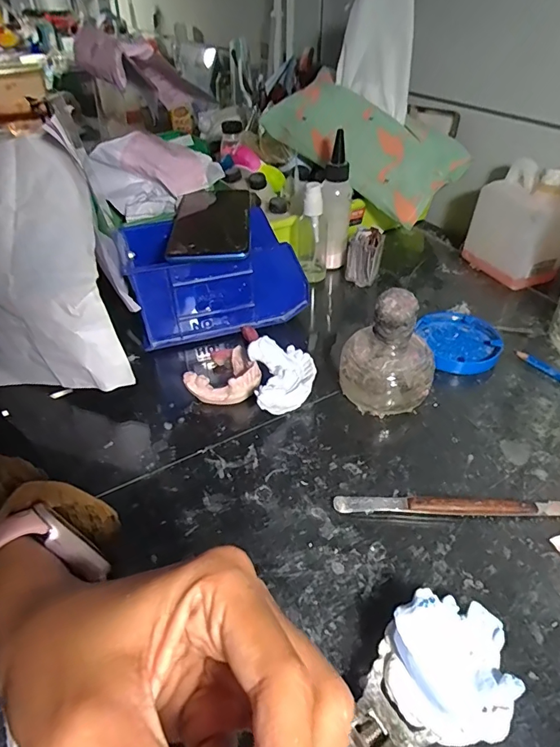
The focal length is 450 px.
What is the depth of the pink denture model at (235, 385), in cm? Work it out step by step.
Endpoints: (192, 395), (257, 362)
Actual size ≈ 6.3 cm
Size in the image = √((257 - 192)² + (395 - 362)²) = 73 px
Distance = focal length × actual size / size in the image = 450 × 6.3 / 73 = 38.8 cm
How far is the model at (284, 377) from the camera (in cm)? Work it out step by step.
Endpoints: (274, 340), (274, 415)
Actual size ≈ 6.4 cm
Size in the image = 415 - 340 = 75 px
Distance = focal length × actual size / size in the image = 450 × 6.4 / 75 = 38.4 cm
